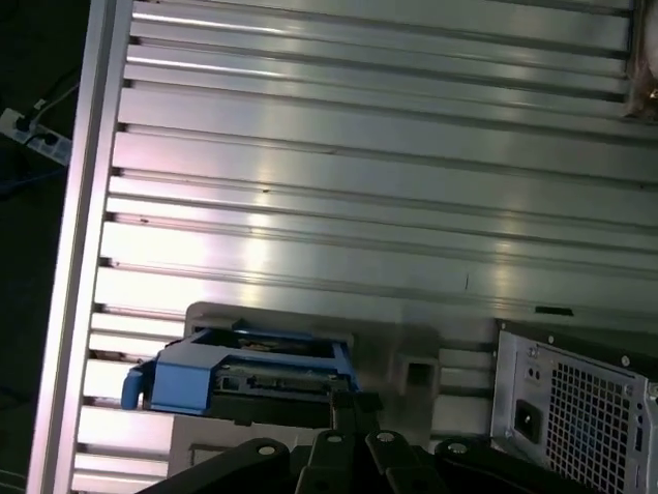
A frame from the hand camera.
* **the spot at pixel column 390, row 38 depth value:** 0.373 m
* **distance from camera to the bare tabletop near column 360, row 153:** 0.368 m
* **the bare tabletop near column 360, row 153–the spot at pixel column 87, row 191 distance:** 0.244 m
* **est. distance the spot at pixel column 200, row 442 to the disk near column 250, row 366:** 0.168 m
* **range to the disk near column 250, row 366:** 0.219 m
* **the spot at pixel column 200, row 442 vs the spot at pixel column 56, row 27 nearer camera:** the spot at pixel column 200, row 442
* **the spot at pixel column 87, row 191 distance from viewpoint:** 0.359 m
